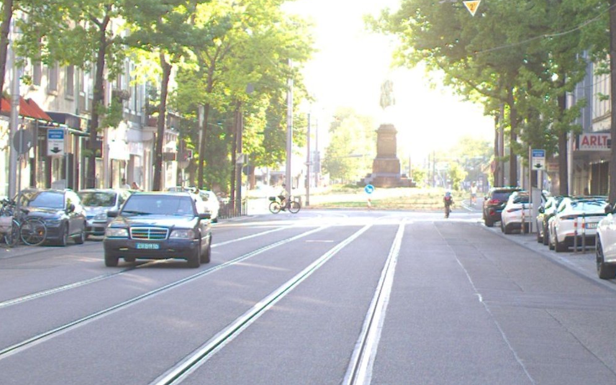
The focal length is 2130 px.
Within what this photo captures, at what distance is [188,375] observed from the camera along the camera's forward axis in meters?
16.5

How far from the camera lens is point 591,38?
66651mm

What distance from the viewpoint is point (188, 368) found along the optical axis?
17253 mm

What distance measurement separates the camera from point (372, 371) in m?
17.3

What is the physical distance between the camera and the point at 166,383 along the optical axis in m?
16.0

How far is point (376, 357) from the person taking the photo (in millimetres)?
18829

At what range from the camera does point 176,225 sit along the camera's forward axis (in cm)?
3917

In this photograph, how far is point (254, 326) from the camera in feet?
72.9

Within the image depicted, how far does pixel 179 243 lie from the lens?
38.9 m

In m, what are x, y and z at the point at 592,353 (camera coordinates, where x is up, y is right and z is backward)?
(-1.48, 2.62, -19.56)

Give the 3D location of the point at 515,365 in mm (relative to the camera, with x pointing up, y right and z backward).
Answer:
(-1457, 1758, -17965)
